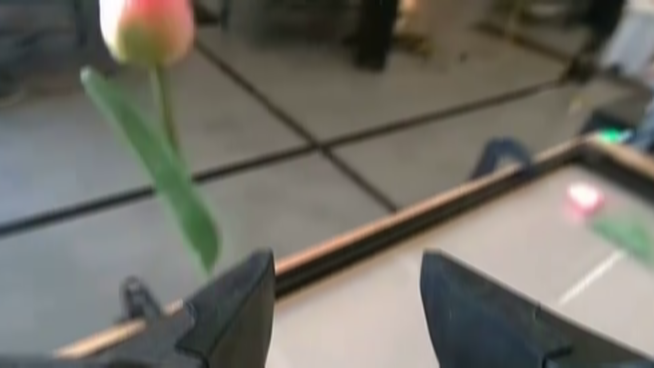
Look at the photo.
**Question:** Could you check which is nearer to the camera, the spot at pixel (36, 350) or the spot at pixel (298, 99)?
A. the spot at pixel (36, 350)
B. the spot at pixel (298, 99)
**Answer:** A

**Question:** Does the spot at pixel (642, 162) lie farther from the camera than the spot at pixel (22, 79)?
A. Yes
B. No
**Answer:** B

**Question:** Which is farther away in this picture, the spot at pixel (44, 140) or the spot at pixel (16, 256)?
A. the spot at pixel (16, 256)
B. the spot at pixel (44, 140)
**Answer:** B

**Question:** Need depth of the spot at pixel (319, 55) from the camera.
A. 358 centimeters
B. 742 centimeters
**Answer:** A

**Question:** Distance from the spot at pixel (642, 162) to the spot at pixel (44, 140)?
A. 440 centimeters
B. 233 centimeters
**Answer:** B

